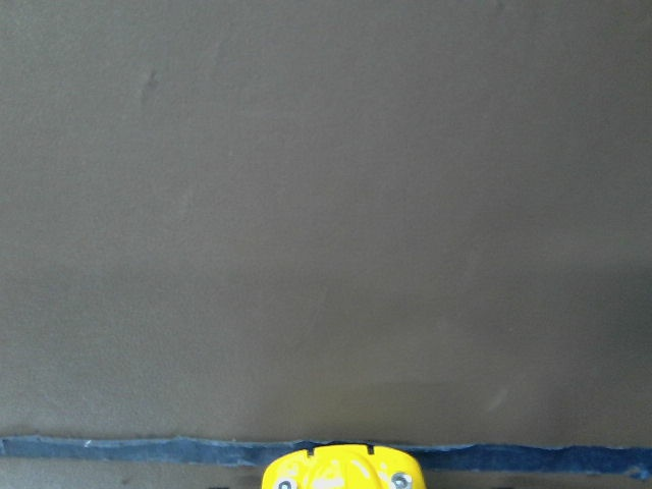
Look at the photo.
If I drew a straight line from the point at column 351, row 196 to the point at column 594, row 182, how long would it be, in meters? 0.066 m.
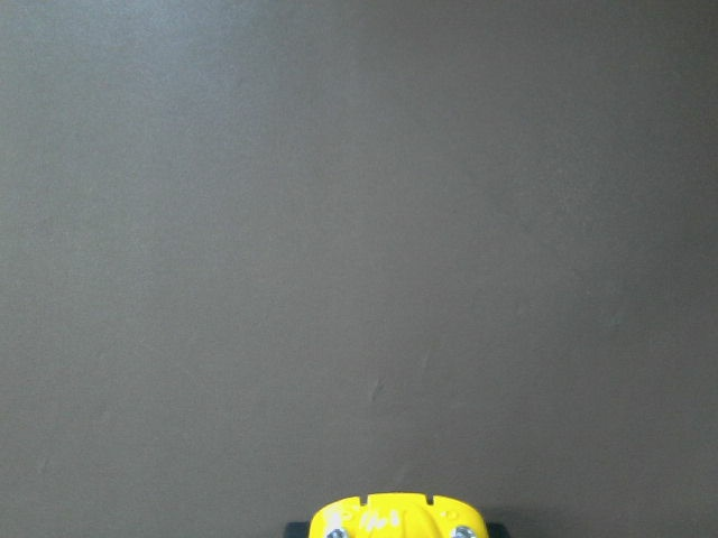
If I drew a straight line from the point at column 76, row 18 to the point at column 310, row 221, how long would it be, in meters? 0.135 m.
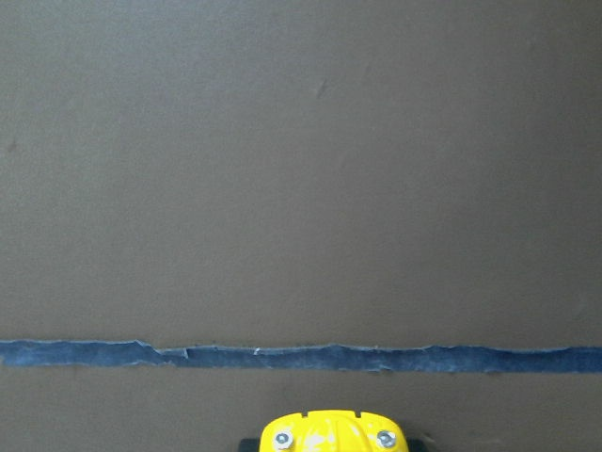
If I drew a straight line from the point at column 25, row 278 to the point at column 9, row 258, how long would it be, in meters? 0.010 m.
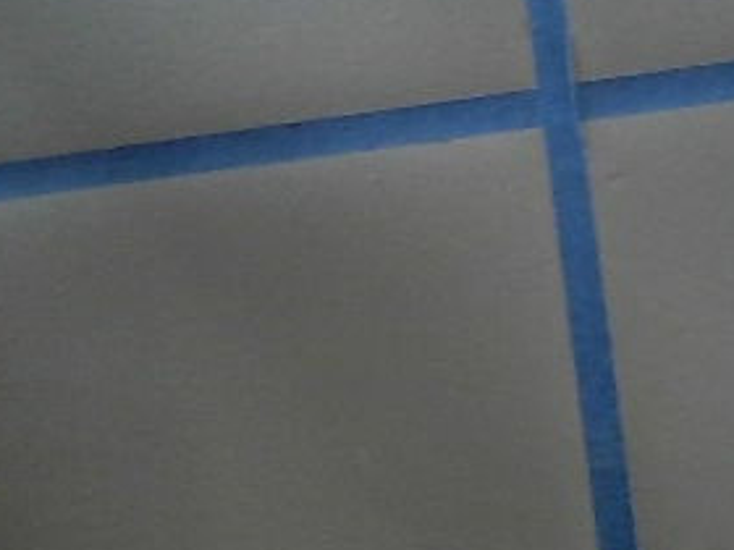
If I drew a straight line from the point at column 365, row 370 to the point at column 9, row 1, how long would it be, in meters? 0.138 m.
